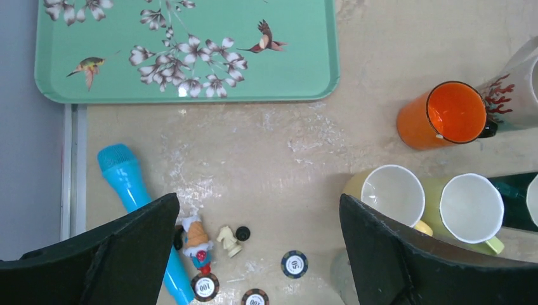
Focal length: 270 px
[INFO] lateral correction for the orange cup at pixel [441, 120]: 28.4 centimetres right
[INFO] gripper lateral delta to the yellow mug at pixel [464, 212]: 24.8 centimetres right
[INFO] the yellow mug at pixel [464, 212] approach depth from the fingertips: 9.0 centimetres
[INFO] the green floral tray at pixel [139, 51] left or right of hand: Left
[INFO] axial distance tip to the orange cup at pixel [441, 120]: 25.4 centimetres
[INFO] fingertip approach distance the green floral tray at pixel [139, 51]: 31.4 centimetres
